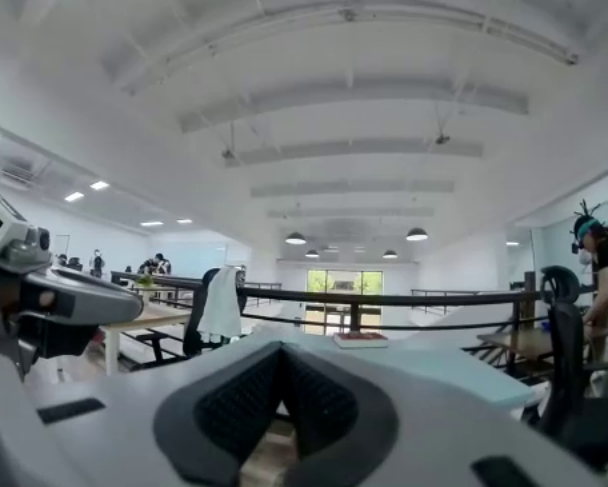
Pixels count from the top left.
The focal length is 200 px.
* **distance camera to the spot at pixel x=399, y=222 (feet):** 22
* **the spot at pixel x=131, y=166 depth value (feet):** 8
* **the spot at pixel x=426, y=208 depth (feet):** 19
